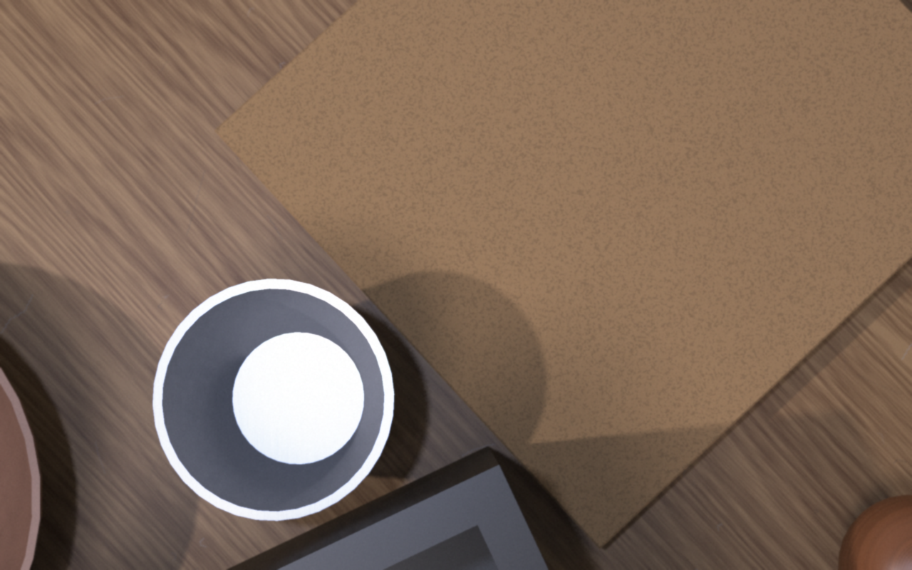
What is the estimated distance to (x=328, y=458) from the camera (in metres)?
0.649

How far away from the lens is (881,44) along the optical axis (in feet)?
2.125

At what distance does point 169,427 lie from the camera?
0.571 m

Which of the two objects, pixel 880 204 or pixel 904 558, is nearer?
pixel 904 558

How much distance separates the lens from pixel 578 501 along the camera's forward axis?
636mm

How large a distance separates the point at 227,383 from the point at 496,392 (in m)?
0.108

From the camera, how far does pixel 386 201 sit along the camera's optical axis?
2.111 feet

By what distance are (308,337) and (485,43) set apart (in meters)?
0.139

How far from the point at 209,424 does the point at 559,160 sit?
172 millimetres

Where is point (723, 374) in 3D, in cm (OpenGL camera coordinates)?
(10.6, -3.5, -63.9)

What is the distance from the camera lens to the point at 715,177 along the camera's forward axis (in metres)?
0.644

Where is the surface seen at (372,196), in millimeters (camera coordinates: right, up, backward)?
(-33, 35, -644)

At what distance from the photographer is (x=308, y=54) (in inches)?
25.48

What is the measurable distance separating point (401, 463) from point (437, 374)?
0.129 ft

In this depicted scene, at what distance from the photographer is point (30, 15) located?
67.1 cm

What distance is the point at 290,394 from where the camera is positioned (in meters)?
0.657

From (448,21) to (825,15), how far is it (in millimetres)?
151

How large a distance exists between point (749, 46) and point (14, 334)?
12.63 inches

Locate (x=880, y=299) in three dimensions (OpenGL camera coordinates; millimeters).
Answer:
(174, -6, -664)
